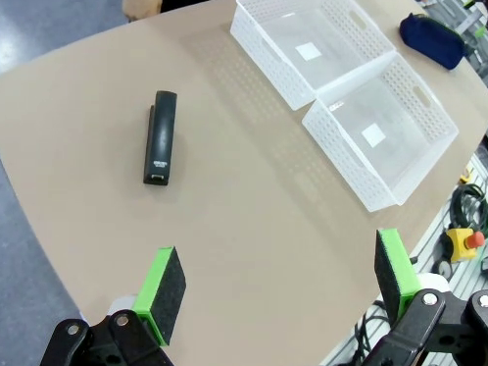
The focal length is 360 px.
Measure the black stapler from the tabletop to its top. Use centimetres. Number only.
6.0
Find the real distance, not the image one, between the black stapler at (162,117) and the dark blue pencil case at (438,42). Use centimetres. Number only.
78.1
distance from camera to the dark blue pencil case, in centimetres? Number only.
82.9
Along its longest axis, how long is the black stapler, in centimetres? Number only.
11.9
